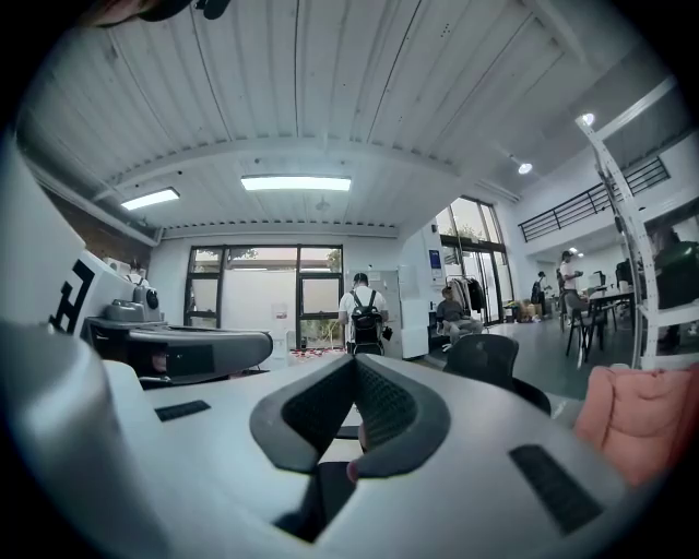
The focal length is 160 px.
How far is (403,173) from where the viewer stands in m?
1.98

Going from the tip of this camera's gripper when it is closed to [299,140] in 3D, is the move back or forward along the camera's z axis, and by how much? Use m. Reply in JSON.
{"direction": "forward", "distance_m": 1.290}

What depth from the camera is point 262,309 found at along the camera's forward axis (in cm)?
315.1

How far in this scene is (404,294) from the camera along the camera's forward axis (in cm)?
303.3

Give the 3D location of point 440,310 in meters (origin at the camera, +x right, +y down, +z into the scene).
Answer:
(1.654, 0.685, 2.869)

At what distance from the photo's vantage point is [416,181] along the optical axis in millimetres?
2141

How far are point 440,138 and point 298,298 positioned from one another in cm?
349.7

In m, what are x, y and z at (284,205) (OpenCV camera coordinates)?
(-1.188, -1.194, 2.641)

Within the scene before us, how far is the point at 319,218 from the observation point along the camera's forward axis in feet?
10.47

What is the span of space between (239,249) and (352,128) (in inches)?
131.37

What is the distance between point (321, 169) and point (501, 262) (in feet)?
20.78

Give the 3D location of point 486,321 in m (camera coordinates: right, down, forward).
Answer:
(3.994, 1.414, 4.061)

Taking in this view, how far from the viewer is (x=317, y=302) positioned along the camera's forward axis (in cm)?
341.8

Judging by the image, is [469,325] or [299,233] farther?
[299,233]

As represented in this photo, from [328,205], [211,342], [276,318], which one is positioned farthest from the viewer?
[276,318]

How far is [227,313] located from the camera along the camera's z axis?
9.810 feet

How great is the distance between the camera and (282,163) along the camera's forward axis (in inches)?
67.74

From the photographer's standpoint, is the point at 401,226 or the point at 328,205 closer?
the point at 328,205

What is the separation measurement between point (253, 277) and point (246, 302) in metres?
0.56

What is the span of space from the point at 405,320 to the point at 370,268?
3.752 feet

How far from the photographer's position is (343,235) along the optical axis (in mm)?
3534

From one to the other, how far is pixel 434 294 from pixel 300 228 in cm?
325.9

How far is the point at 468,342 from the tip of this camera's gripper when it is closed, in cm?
67.4

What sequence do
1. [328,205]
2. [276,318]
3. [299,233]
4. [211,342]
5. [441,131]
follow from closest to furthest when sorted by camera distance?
[211,342], [441,131], [328,205], [276,318], [299,233]

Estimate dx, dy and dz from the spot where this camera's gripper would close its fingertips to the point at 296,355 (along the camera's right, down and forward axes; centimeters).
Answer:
(-94.4, 131.8, 244.6)

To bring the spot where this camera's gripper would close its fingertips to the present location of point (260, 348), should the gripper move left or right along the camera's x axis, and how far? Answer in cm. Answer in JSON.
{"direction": "left", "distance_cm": 6.1}

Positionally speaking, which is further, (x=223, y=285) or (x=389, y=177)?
(x=223, y=285)
